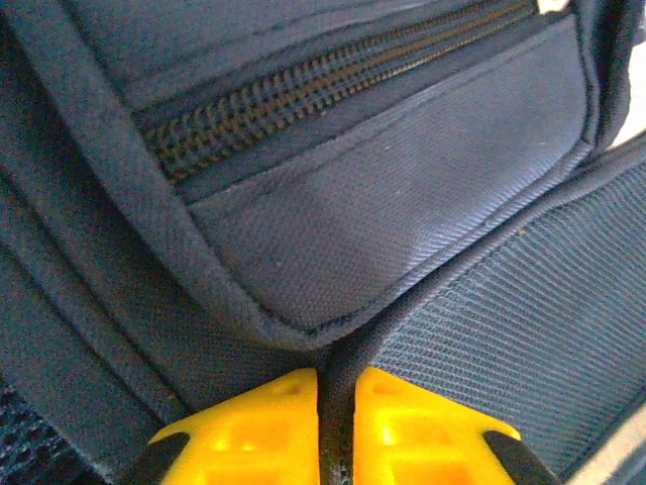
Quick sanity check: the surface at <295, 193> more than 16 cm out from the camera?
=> no
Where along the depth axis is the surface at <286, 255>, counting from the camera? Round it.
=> 8 cm
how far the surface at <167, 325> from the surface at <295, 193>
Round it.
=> 4 cm
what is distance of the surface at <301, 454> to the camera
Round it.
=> 6 cm
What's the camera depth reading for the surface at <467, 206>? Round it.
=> 10 cm
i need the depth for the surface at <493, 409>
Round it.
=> 12 cm
